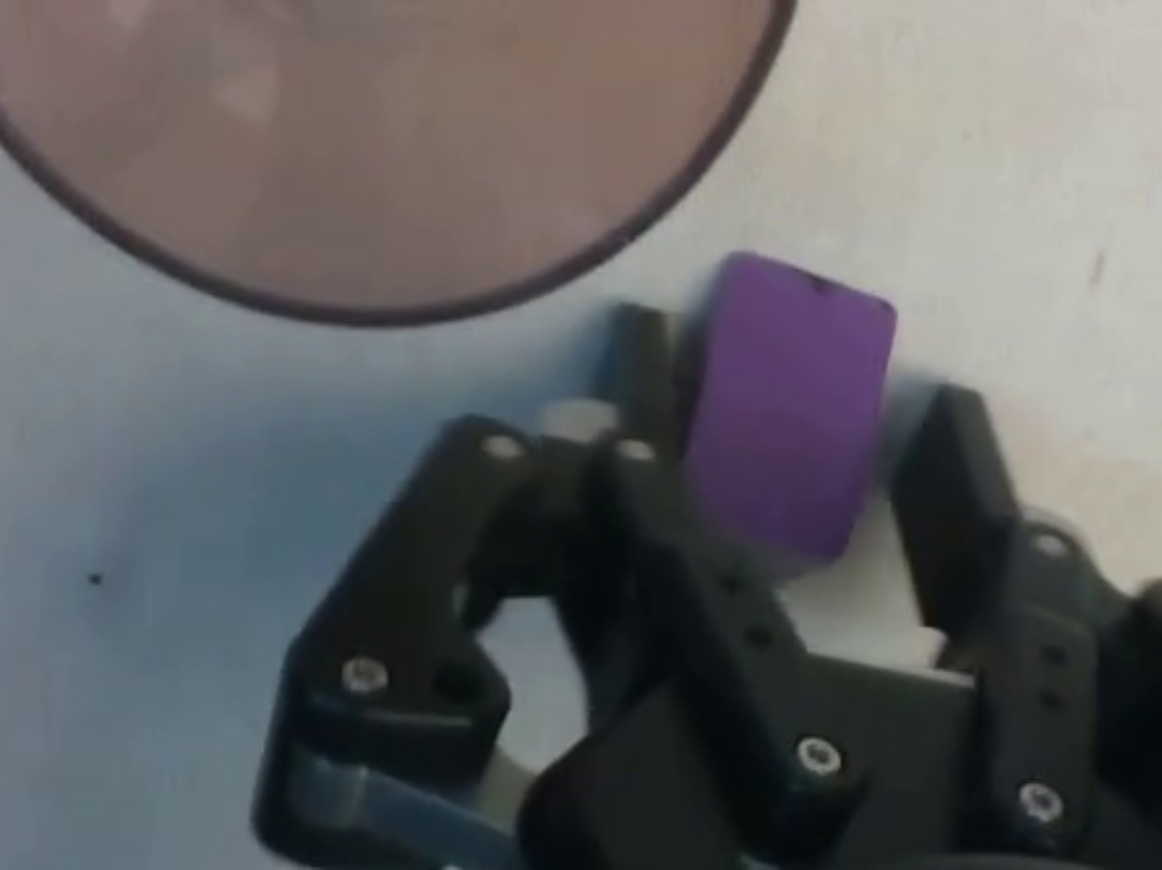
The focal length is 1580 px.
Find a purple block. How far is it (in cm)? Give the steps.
Position in the image: (784, 429)
Opposite edges: (766, 547), (812, 279)
Apparent span = √((812 - 766)² + (547 - 279)²) = 272 px
Actual span ≈ 4.2 cm
Distance from the camera = focal length · actual span / apparent span = 1580 · 4.2 / 272 = 24.4 cm
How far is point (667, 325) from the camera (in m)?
0.23
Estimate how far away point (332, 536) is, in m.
0.27
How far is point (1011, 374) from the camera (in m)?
0.26
